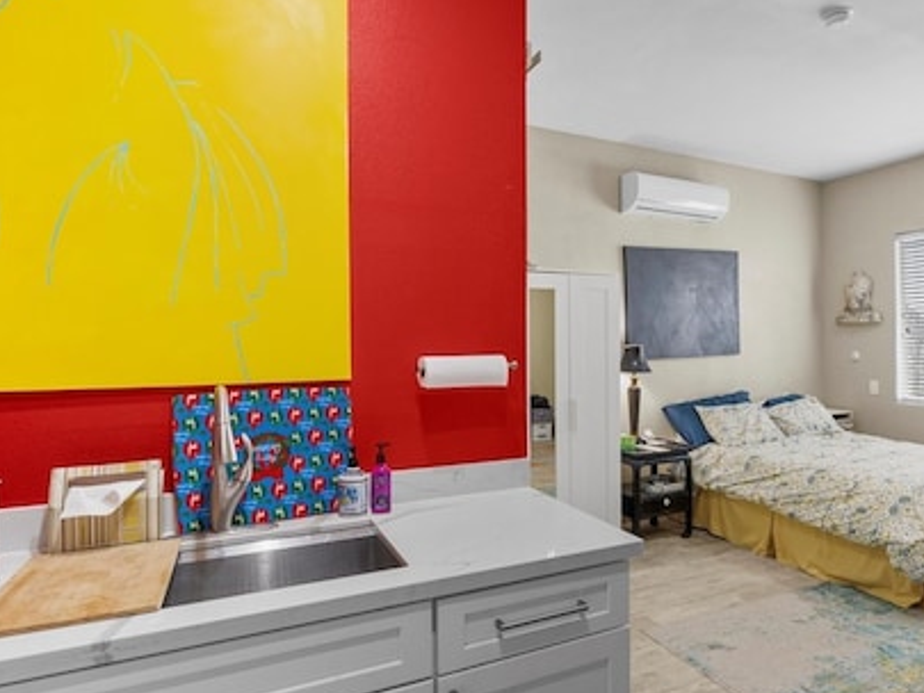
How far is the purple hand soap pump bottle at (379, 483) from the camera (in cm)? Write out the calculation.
Edge pixels: (381, 442), (381, 514)
Physical size ≈ 20.1 cm
Size in the image = 514 - 442 = 72 px
Focal length ≈ 640 px
Distance from the camera = focal length * physical size / size in the image = 640 * 20.1 / 72 = 178.7 cm
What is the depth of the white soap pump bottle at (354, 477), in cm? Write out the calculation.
Edge pixels: (352, 448), (352, 515)
Physical size ≈ 18.4 cm
Size in the image = 515 - 448 = 67 px
Distance from the camera = focal length * physical size / size in the image = 640 * 18.4 / 67 = 175.8 cm
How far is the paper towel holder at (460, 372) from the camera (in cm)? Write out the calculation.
Edge pixels: (416, 369), (516, 367)
Physical size ≈ 30.1 cm
Size in the image = sqrt((516 - 416)^2 + (369 - 367)^2) = 100 px
Distance from the camera = focal length * physical size / size in the image = 640 * 30.1 / 100 = 192.6 cm
